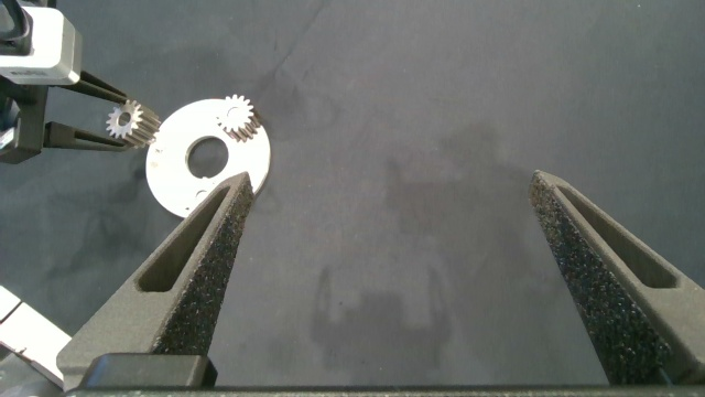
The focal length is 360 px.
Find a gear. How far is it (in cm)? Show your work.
Location: (133, 122)
Edge pixels: (124, 141), (142, 105)
Apparent size = √((142 - 124)² + (141 - 105)²) = 40 px
Actual size ≈ 4.0 cm
Distance = focal length × actual size / apparent size = 360 × 4.0 / 40 = 36.0 cm
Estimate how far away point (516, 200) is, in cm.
36.7
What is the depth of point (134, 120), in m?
0.348
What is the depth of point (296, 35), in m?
0.428
